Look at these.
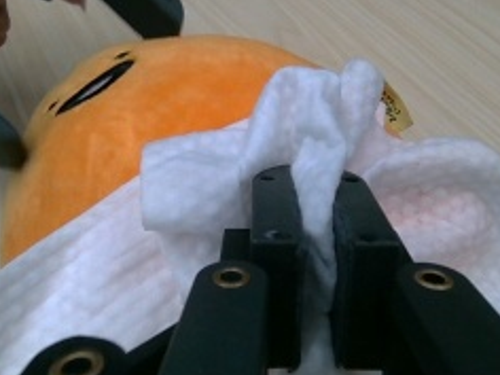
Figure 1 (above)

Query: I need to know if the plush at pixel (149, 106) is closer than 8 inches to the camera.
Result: Yes
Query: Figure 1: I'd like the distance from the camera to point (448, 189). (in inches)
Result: 4.5 inches or so.
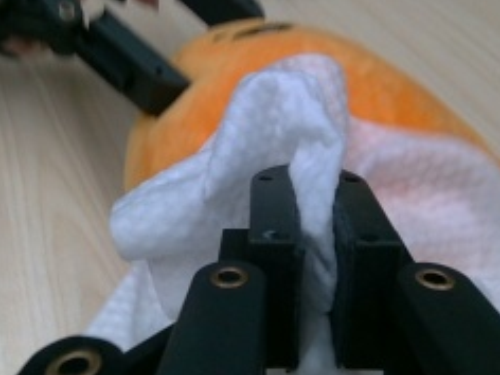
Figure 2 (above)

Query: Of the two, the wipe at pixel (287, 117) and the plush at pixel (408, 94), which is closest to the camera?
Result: That would be the wipe.
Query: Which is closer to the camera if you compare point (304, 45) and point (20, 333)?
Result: point (304, 45)
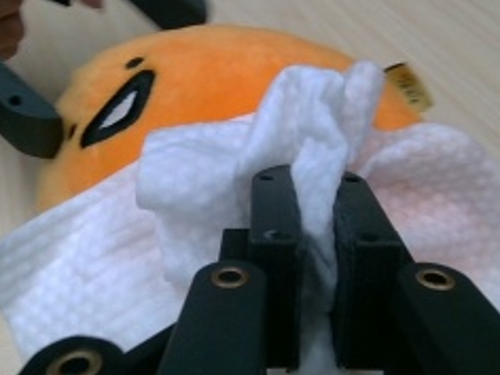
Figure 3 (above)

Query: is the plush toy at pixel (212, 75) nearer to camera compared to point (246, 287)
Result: No
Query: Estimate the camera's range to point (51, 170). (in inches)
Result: It's about 5.7 inches away.
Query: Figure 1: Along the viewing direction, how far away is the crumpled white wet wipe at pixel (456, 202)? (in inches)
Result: I'd estimate 4.5 inches.
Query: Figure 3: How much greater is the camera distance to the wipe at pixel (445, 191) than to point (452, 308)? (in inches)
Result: Depth difference is 2.0 inches.
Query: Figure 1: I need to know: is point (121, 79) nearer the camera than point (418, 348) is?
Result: No
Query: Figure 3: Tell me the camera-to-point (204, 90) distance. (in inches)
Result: Around 4.8 inches.
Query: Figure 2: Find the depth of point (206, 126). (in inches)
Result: I'd say 5.0 inches.
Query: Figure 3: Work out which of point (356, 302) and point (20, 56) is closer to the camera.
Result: Point (356, 302) is closest.
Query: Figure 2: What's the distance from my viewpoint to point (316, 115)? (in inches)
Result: Roughly 3.9 inches from the viewpoint.
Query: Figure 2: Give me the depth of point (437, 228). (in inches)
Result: That's 4.3 inches.
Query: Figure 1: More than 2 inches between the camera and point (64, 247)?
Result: Yes
